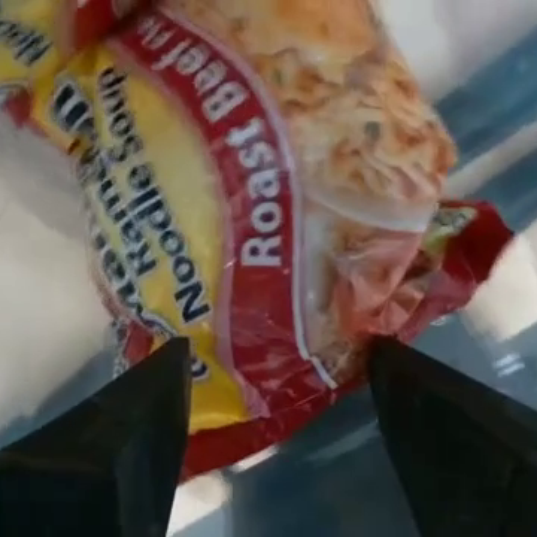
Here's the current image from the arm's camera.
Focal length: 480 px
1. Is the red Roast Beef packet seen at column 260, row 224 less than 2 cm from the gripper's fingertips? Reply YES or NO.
NO.
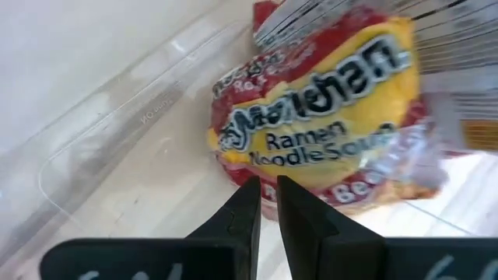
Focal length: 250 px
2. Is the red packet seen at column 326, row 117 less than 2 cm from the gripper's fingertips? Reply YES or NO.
NO.
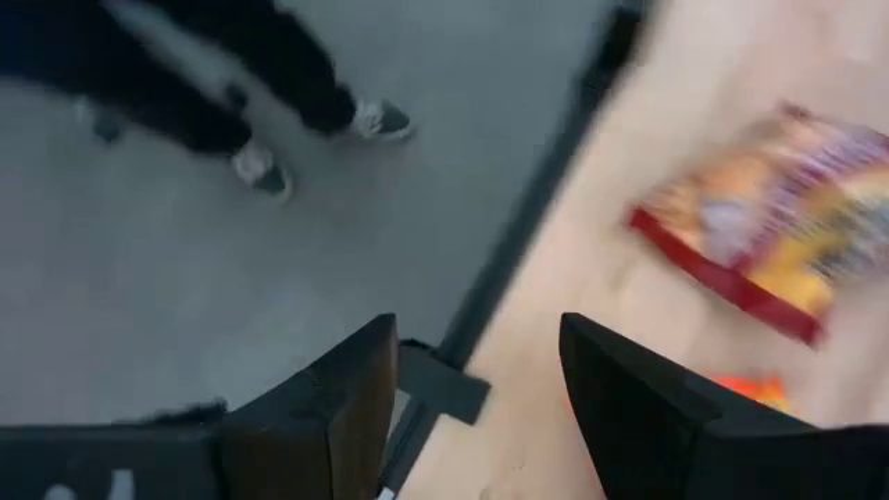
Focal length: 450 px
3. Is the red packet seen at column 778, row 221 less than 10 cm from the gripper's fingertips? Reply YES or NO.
NO.
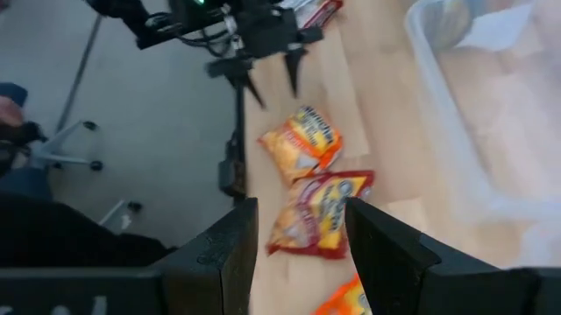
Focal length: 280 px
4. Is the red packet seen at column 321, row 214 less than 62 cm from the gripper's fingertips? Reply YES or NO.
YES.
